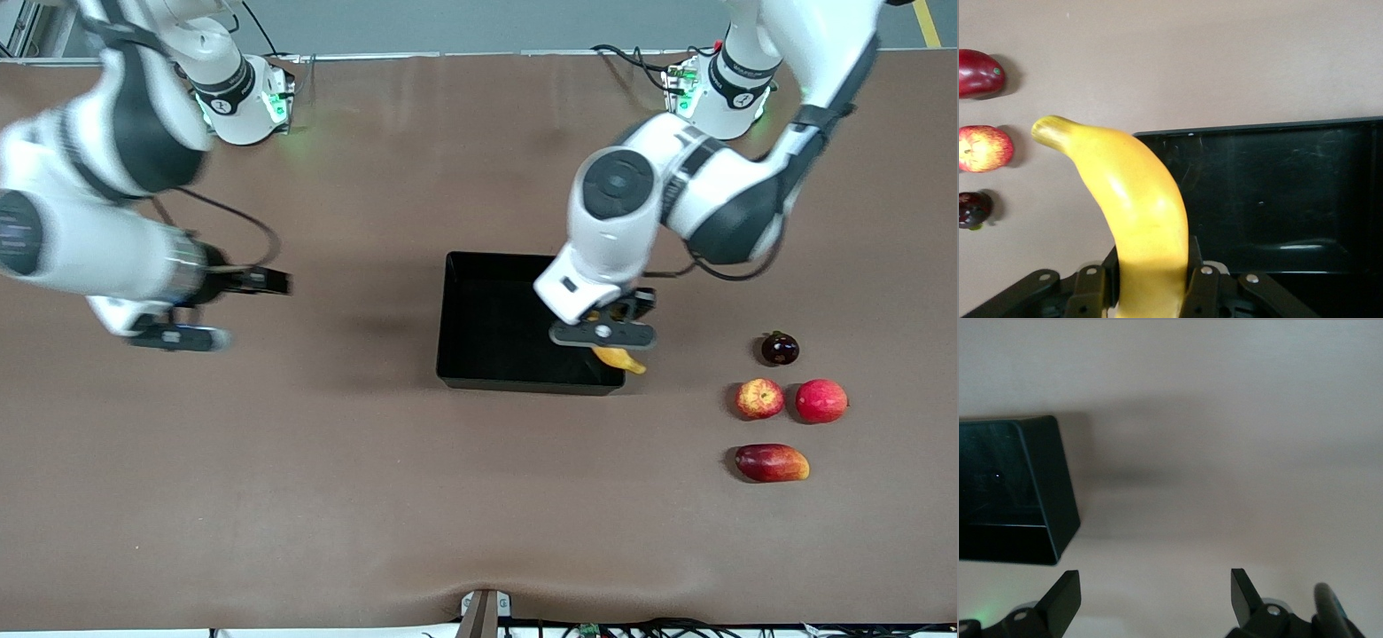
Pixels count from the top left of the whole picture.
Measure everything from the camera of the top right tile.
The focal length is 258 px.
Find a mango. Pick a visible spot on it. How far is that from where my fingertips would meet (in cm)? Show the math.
Where the fingertips would meet: at (1157, 259), depth: about 16.4 cm
Mango: at (979, 72), depth: about 35.2 cm
Ahead = object depth - fingertip depth = 35.2 - 16.4 = 18.8 cm
Right of the fingertips: about -25.8 cm
Down from the fingertips: about -18.6 cm
Total distance = sqrt(ahead^2 + right^2 + down^2) = sqrt(18.8^2 + (-25.8)^2 + (-18.6)^2) = 36.9 cm
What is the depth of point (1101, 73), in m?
0.377
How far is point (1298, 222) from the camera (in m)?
0.372
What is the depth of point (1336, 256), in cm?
37.2
